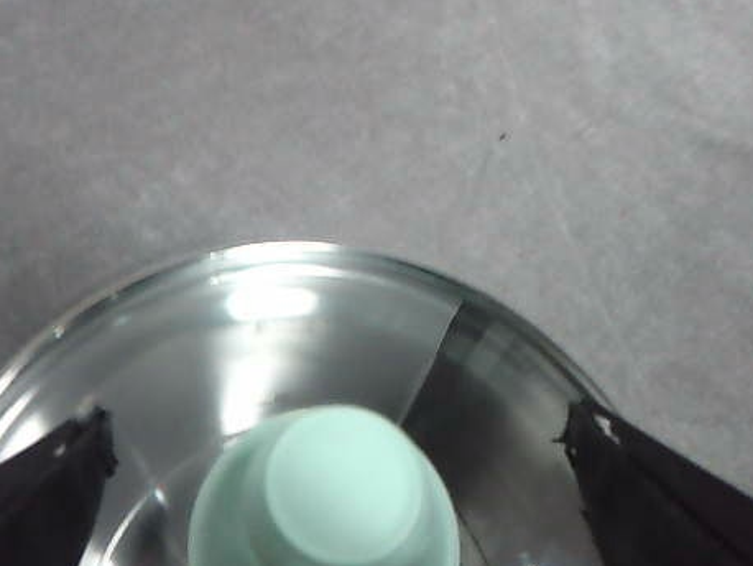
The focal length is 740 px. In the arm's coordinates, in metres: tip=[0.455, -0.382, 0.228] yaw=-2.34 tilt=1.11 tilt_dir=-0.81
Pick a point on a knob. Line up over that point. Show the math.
Knob: pixel (324, 522)
Where the gripper would land: (345, 439)
Offset right in the image ≈ -0.003 m
Offset up in the image ≈ -0.013 m
Image right, in the arm's axes = (cos(yaw), sin(yaw)) = (cos(-2.34), sin(-2.34)) = (-0.696, -0.718)
Image up, in the arm's axes = (-sin(yaw), cos(yaw)) = (0.718, -0.696)
Move = offset right * image right + offset up * image up = -0.003 * (-0.696, -0.718) + (-0.013) * (0.718, -0.696) = (-0.007, 0.011) m
New position = tip + move = (0.455, -0.382) + (-0.007, 0.011) = (0.448, -0.371) m
Length of the move = sqrt((-0.007)^2 + 0.011^2) = 0.013 m
Lined up before moving (within 0.02 m)? 0.013 < 0.02, so yes
